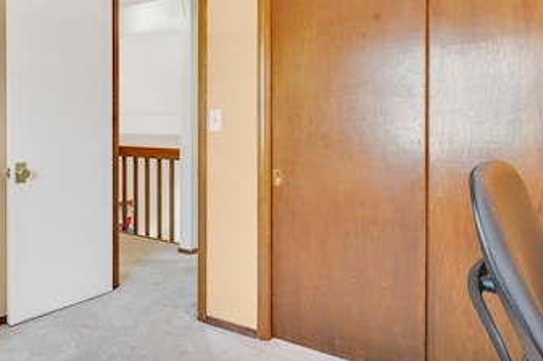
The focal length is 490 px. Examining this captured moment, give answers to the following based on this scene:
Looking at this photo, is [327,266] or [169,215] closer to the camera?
[327,266]

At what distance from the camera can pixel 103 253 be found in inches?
125

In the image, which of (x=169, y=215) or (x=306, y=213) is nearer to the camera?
(x=306, y=213)

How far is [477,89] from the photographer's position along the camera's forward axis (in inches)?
88.4

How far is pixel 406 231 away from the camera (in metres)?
2.42

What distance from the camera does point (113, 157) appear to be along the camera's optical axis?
3212mm

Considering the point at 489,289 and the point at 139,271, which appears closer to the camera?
the point at 489,289

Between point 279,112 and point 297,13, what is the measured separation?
0.52 meters

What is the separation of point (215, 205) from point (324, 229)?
0.63 metres

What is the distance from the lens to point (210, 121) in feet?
9.12

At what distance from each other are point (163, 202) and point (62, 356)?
2832 mm

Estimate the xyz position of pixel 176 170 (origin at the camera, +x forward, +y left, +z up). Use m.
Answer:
(4.83, 0.97, 0.11)

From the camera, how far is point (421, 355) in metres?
2.45

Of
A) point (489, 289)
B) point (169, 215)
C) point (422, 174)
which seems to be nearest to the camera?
point (489, 289)

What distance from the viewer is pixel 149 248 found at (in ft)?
14.8

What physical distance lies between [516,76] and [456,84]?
21 centimetres

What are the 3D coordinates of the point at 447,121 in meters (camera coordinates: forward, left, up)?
(2.31, -0.74, 0.27)

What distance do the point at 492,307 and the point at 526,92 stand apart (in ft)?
2.91

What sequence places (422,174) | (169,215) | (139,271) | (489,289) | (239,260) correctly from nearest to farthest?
(489,289) → (422,174) → (239,260) → (139,271) → (169,215)

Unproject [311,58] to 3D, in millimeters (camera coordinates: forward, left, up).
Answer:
(2527, -190, 623)

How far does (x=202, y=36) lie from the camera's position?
275 cm

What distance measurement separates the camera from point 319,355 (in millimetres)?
2638

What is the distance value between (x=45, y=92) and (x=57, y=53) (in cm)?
25
